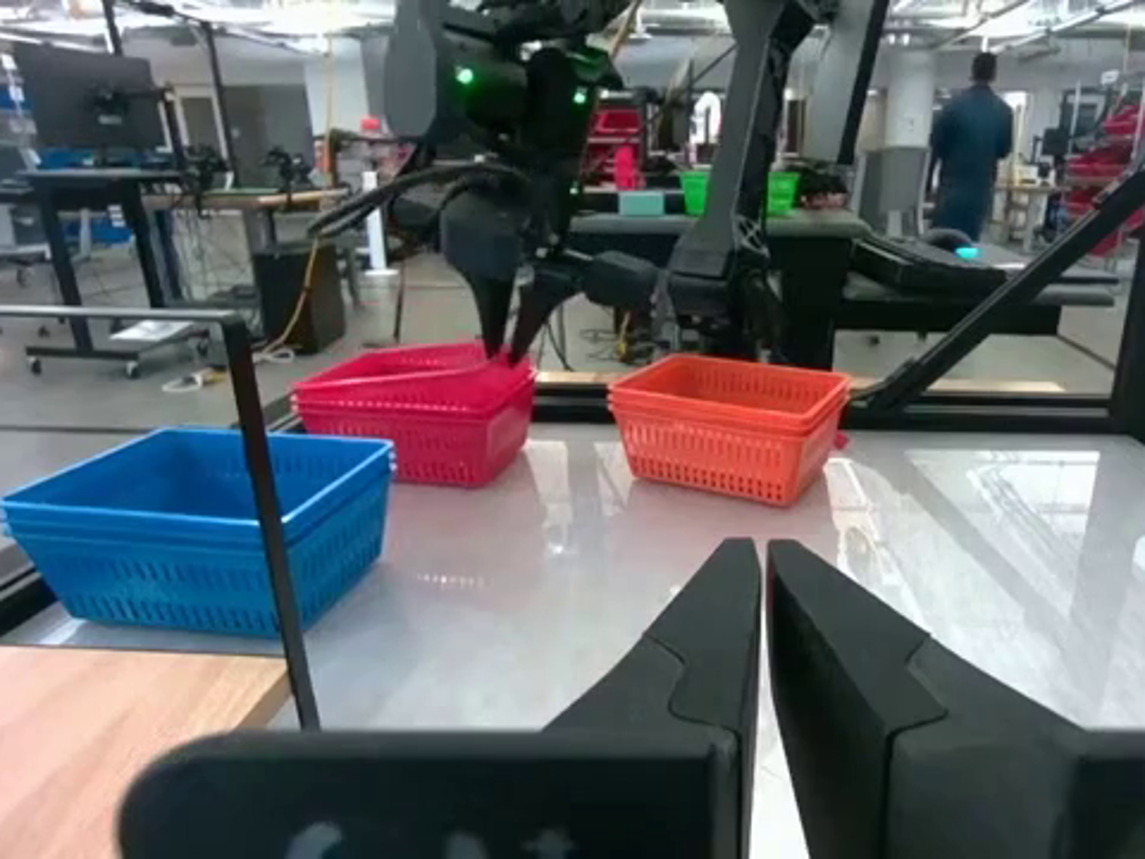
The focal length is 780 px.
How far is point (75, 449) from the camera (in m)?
2.71
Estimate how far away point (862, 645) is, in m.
0.07
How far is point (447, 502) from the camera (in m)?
0.54
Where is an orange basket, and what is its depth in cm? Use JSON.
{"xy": [728, 421], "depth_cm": 52.4}
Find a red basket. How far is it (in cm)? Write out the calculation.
Location: (475, 416)
Endpoints: (301, 415), (530, 415)
Apparent span = 530 - 301 = 229 px
Real span: about 16.2 cm
Distance from the camera = focal length * real span / apparent span = 780 * 16.2 / 229 = 55.2 cm
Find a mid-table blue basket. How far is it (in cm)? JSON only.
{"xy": [137, 528], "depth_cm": 35.4}
